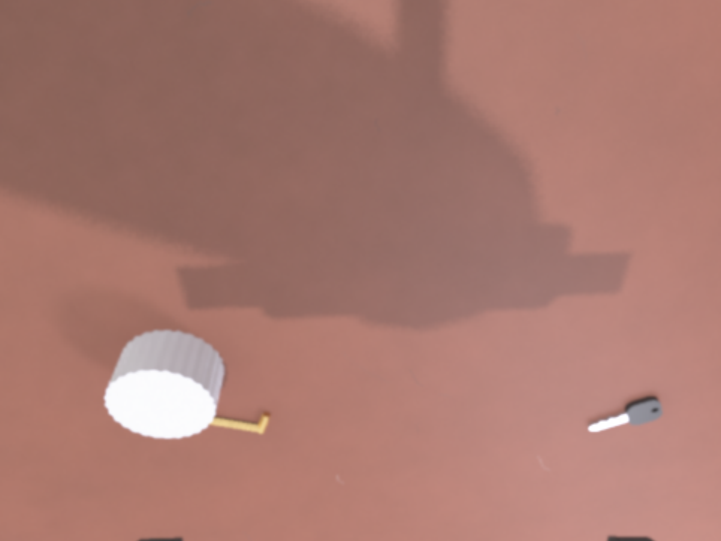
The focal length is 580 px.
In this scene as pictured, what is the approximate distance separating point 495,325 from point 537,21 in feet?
0.43

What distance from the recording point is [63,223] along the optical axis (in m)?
0.22

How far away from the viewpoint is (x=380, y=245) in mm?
231

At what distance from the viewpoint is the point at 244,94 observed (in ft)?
0.64

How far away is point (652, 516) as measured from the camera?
0.37 m

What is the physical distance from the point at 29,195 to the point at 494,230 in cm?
17.1

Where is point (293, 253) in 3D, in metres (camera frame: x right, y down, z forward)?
(-0.026, -0.007, 0.232)

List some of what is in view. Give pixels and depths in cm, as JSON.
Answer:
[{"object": "hex key", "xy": [243, 425], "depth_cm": 29.3}, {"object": "cap", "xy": [165, 384], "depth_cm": 24.3}]

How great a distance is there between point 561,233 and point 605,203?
0.02m

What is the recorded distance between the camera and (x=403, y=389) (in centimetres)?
28.4

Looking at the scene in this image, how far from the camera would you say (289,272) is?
23.8 cm

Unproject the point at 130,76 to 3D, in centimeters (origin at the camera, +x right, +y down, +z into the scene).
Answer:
(-7.2, -6.1, 19.0)

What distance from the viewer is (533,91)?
0.635ft

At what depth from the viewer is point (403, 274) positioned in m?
0.24
